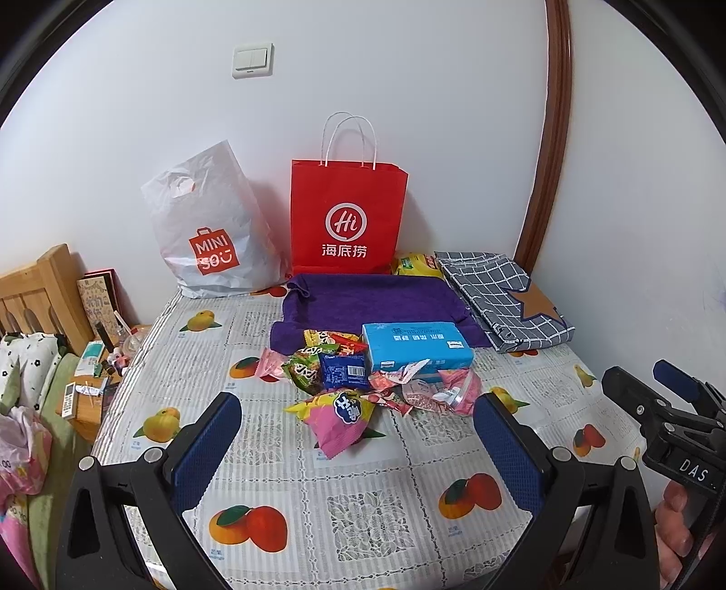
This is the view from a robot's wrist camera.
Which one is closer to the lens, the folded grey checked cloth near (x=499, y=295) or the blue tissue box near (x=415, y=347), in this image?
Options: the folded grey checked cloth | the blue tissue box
the blue tissue box
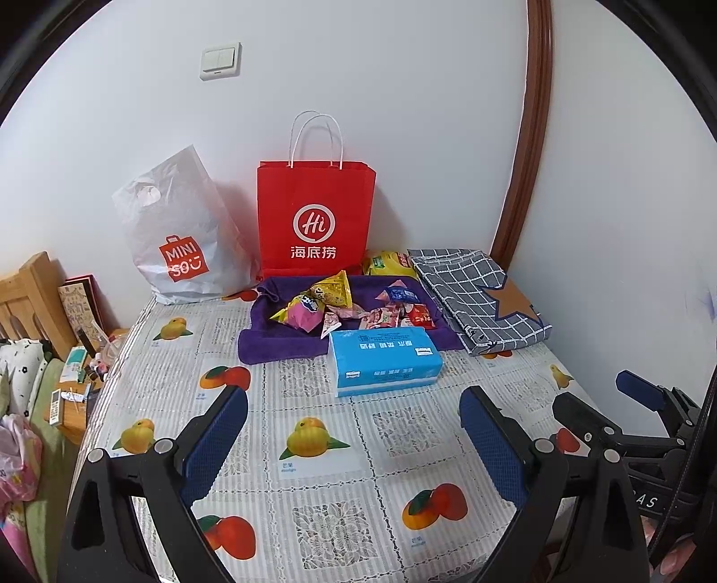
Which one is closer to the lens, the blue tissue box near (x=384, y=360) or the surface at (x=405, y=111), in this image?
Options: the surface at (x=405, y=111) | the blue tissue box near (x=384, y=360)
the blue tissue box near (x=384, y=360)
